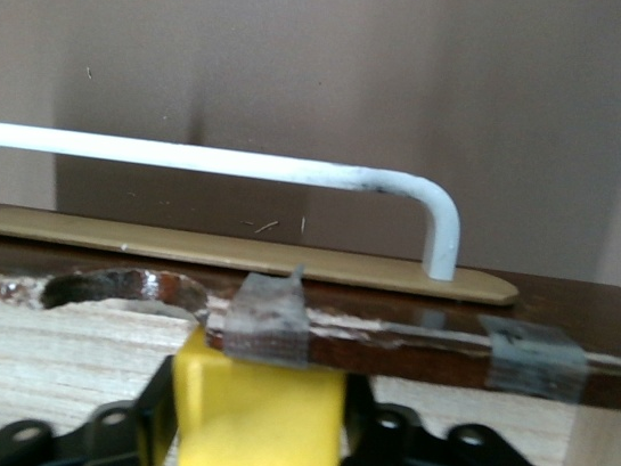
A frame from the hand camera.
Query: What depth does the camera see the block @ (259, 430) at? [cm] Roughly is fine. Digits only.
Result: 12
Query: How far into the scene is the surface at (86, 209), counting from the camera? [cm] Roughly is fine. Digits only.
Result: 30
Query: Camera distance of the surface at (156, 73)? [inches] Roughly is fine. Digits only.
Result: 11
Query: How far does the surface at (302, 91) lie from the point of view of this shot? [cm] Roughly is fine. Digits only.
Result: 27
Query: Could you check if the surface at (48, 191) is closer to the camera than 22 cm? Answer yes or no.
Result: No
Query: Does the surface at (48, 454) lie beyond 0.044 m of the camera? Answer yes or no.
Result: Yes
